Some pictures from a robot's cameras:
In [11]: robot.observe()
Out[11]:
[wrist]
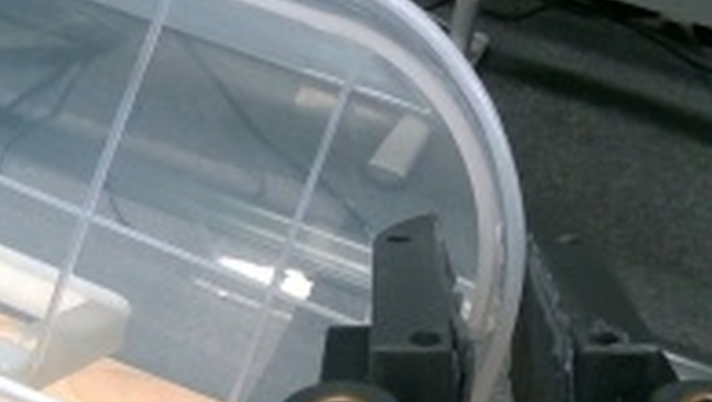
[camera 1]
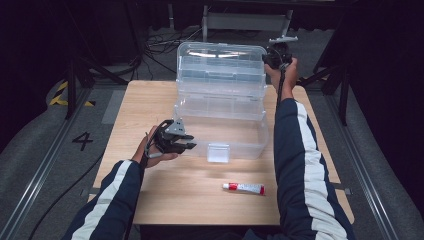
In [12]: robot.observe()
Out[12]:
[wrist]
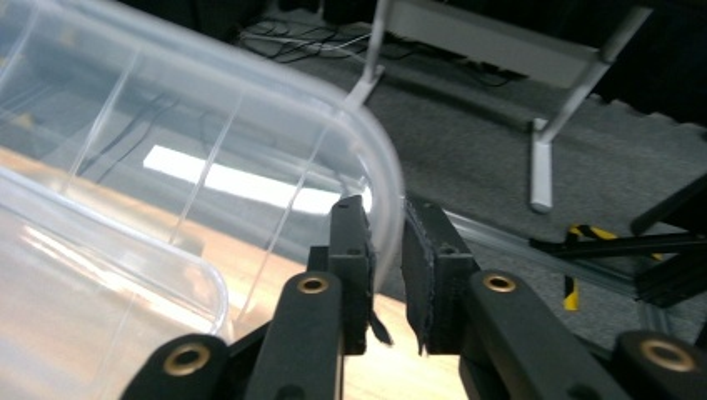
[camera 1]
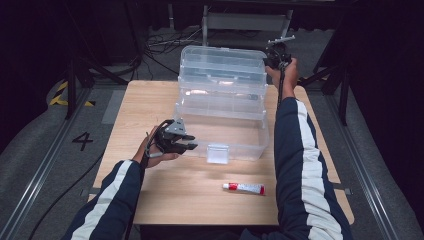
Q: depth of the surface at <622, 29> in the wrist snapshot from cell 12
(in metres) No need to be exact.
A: About 1.1 m.
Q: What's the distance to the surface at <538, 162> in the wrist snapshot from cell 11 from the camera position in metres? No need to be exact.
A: Estimated at 1.4 m.
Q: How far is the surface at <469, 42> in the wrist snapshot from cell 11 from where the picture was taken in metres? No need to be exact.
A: Roughly 1.5 m.
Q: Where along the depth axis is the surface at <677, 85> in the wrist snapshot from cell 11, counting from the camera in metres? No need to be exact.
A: The depth is 1.6 m.
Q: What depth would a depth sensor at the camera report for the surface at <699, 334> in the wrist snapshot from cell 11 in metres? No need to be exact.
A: I'd say 1.2 m.
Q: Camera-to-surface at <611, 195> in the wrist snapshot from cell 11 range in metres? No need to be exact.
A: Estimated at 1.4 m.
